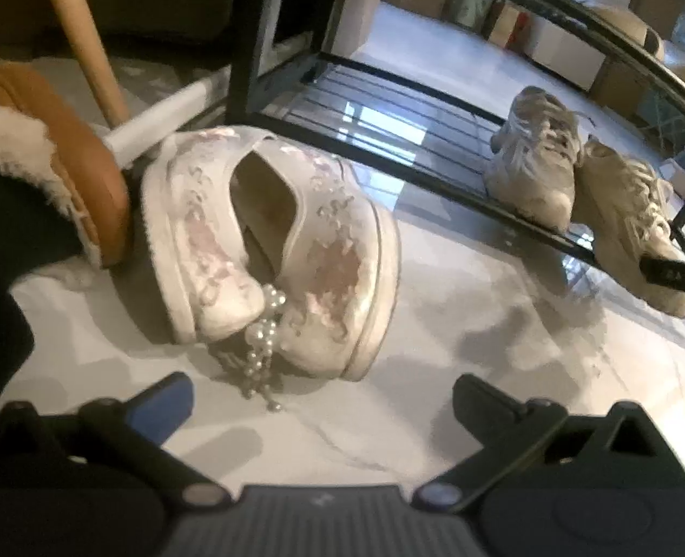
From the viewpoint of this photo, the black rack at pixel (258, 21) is 288mm away.
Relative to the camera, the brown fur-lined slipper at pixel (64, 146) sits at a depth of 191mm.
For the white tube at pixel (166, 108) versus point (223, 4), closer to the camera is the white tube at pixel (166, 108).
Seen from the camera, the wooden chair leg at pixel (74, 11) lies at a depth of 220mm.
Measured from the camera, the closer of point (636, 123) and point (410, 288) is point (410, 288).
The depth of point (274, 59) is 443mm.
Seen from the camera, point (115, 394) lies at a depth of 199mm.
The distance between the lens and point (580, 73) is 1996mm.
